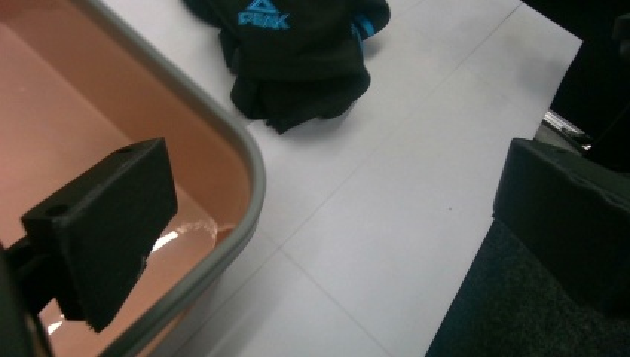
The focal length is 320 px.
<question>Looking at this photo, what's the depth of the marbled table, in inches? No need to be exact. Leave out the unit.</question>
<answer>Marbled table not found</answer>
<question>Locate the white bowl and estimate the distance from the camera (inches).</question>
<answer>Not in view</answer>
<question>At which pixel can you see the garment, and how far away, in inches?</question>
<answer>(297, 51), 9 in</answer>
<question>What is the depth value of the spot at pixel (239, 228), in inches? No need to be exact. Leave out the unit.</question>
<answer>4</answer>
<question>How far is the spot at pixel (170, 89) away from the spot at pixel (234, 48), in inches? No need to be exact. Leave out the unit.</question>
<answer>4</answer>
